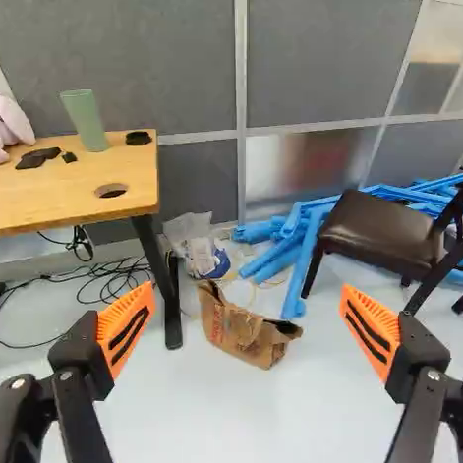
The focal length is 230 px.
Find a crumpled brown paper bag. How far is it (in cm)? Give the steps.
Pixel: (244, 324)
Edge pixels: (200, 306), (285, 352)
Apparent size = √((285 − 200)² + (352 − 306)²) = 97 px
True size ≈ 36.4 cm
Depth = focal length × true size ÷ apparent size = 230 × 36.4 ÷ 97 = 86.3 cm
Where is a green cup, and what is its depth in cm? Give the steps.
Pixel: (86, 119)
Edge pixels: (73, 124), (99, 115)
Apparent size = √((99 − 73)² + (124 − 115)²) = 28 px
True size ≈ 8.2 cm
Depth = focal length × true size ÷ apparent size = 230 × 8.2 ÷ 28 = 67.4 cm
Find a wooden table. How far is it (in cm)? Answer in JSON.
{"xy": [22, 210], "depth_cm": 51.4}
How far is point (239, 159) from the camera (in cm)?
119.5
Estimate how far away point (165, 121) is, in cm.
99.5
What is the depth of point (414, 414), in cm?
8.9
